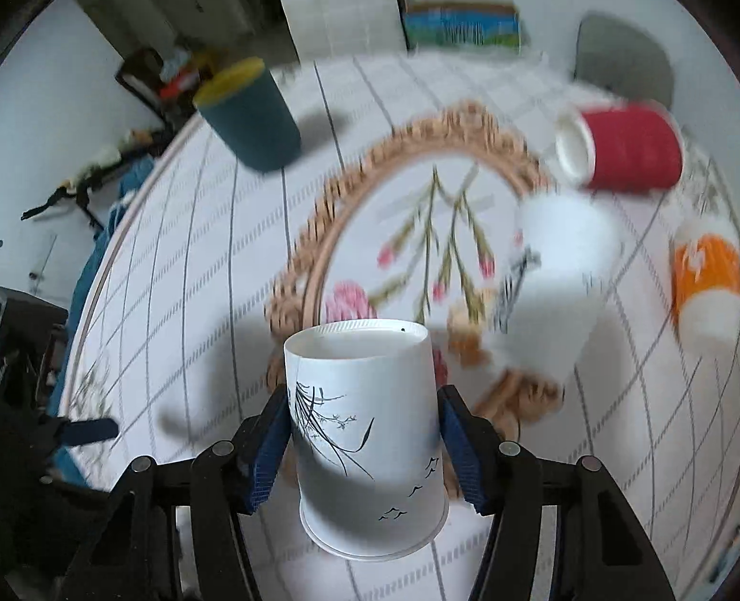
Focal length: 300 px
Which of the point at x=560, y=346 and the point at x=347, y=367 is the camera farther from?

The point at x=560, y=346 is farther.

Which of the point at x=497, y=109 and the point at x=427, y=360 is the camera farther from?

The point at x=497, y=109 is farther.

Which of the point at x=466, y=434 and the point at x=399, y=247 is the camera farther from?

The point at x=399, y=247 is farther.

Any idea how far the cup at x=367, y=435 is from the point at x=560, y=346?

About 0.110 m, straight-line.

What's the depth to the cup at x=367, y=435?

Looks like 0.088 m.

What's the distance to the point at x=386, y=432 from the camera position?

Roughly 0.090 m from the viewpoint.

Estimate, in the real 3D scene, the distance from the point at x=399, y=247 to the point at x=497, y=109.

0.217 m

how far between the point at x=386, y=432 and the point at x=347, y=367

Around 0.026 m.

